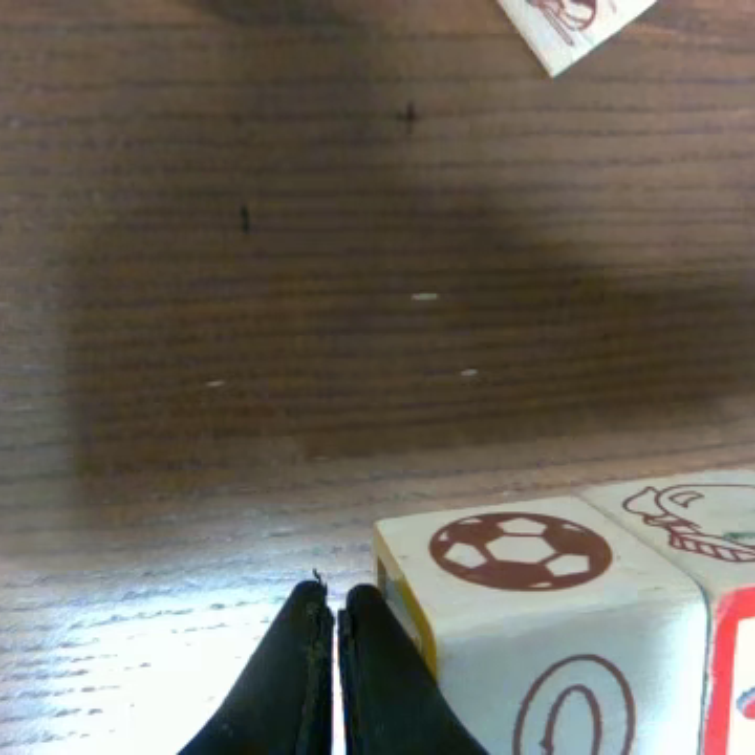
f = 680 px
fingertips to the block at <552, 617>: 3 centimeters
